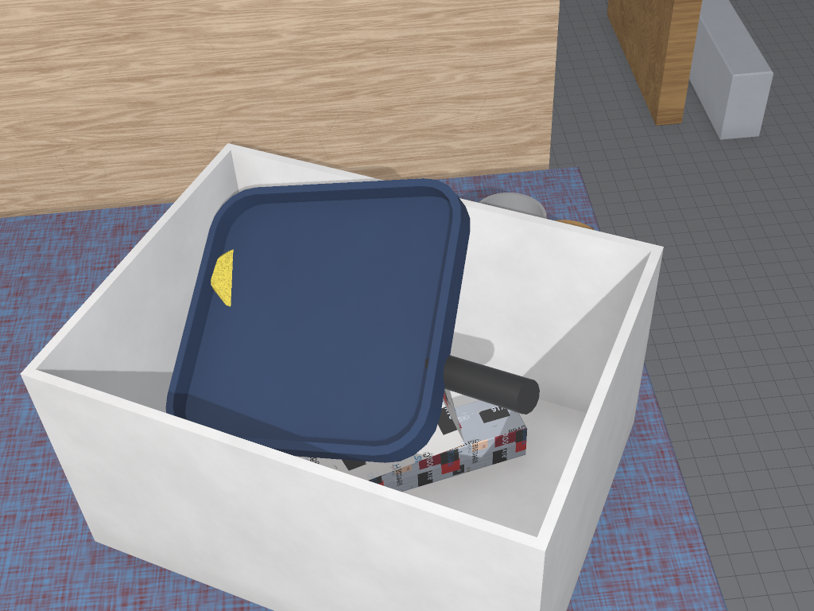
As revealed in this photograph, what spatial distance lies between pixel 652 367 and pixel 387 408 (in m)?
1.57

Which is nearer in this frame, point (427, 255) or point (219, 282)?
point (427, 255)

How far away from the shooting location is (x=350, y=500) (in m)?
0.71

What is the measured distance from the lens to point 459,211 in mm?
803

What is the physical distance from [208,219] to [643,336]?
39.5 cm

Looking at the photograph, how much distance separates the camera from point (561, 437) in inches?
38.87

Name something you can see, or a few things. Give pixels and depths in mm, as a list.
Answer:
- tray (327, 318): 836 mm

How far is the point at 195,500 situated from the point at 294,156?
773 millimetres

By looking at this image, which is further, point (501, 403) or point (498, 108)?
point (498, 108)

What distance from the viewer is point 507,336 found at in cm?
98.0

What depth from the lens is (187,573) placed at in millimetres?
897

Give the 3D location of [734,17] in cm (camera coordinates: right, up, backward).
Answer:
(88.2, 77.5, -286.5)

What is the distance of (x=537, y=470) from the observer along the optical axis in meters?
0.96

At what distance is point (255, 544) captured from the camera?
2.652 feet

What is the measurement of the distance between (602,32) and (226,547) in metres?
2.69

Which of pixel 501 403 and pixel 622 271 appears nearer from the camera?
pixel 501 403

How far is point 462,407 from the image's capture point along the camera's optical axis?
0.97 m

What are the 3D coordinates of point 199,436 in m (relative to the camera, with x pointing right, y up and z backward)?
(-0.142, -0.090, -0.731)
